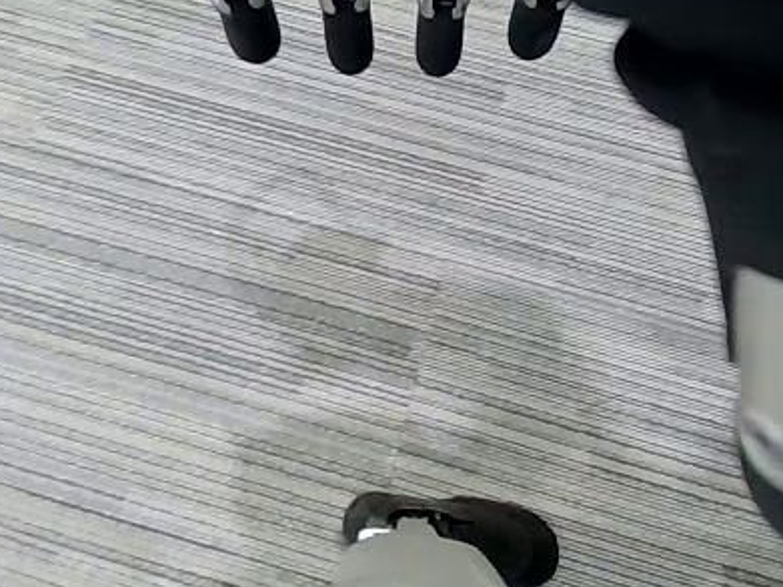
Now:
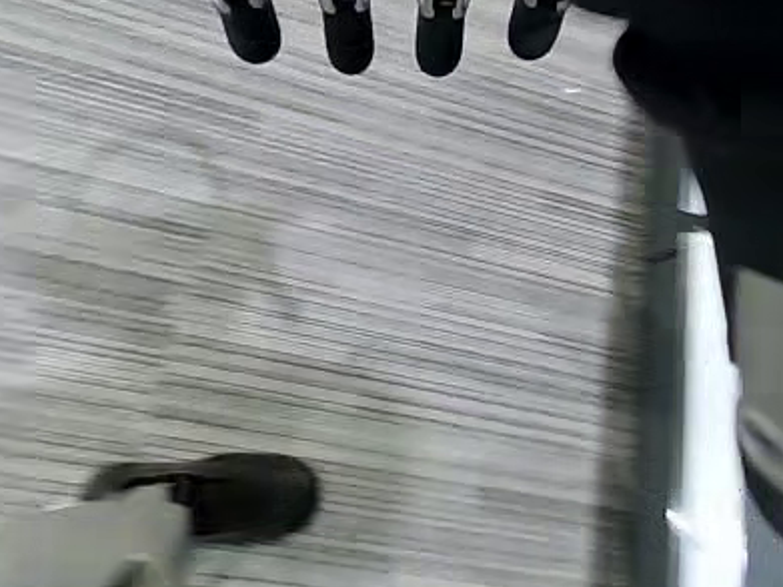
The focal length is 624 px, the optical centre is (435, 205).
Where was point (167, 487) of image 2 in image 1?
[427, 522]
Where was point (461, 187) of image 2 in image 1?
[688, 246]
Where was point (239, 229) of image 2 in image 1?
[475, 281]
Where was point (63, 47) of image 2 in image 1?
[330, 117]
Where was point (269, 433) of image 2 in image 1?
[505, 481]
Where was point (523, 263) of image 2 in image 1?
hidden
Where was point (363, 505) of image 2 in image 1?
[598, 566]
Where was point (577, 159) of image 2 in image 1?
out of view
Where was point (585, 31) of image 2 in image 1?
out of view
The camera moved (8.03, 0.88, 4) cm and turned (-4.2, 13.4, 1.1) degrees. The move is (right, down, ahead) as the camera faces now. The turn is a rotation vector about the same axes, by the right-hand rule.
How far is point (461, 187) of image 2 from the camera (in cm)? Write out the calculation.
In image 1: (688, 246)
Lens distortion: small
Without the rotation = (688, 246) rotated by (4.2, -13.4, -1.1) degrees = (530, 196)
Disparity in x = 530 - 461 = 69 px
Pixels from centre = 530 - 435 = 95 px
Depth = (focal length · move right - pixels from centre · move ahead) / disparity = (624 · 8.03 - 95 · 4) / 69 = (5010.72 - 380) / 69 = 4630.72 / 69 = 67.1 cm
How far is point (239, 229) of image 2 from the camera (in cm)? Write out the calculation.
In image 1: (475, 281)
Lens distortion: small
Without the rotation = (475, 281) rotated by (4.2, -13.4, -1.1) degrees = (329, 236)
Disparity in x = 329 - 239 = 90 px
Pixels from centre = 329 - 435 = -106 px
Depth = (focal length · move right - pixels from centre · move ahead) / disparity = (624 · 8.03 - (-106) · 4) / 90 = (5010.72 - (-424)) / 90 = 5434.72 / 90 = 60.4 cm
